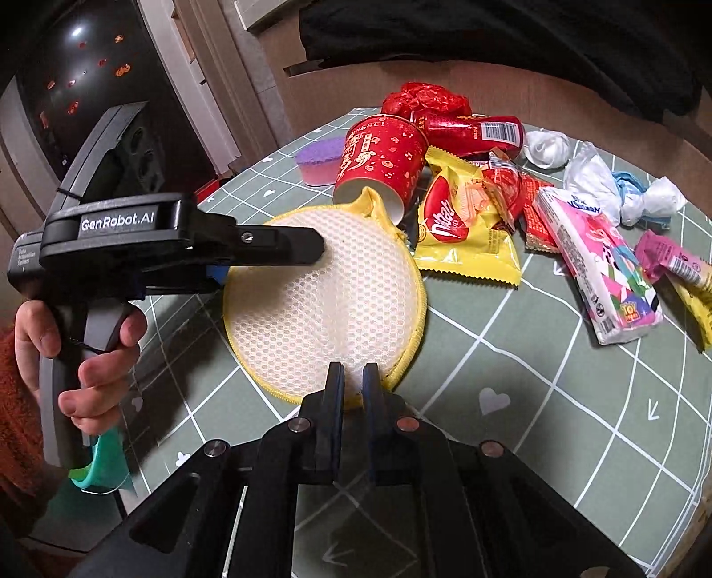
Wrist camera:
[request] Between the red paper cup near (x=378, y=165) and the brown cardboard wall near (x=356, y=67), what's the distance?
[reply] 38.3 centimeters
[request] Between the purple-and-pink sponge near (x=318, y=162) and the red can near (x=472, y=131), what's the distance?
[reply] 14.3 centimeters
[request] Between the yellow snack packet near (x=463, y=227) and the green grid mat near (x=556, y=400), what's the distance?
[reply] 10.6 centimeters
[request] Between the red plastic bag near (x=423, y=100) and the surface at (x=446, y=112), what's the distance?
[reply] 3.3 centimeters
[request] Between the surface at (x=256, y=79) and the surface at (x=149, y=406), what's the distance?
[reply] 72.6 centimeters
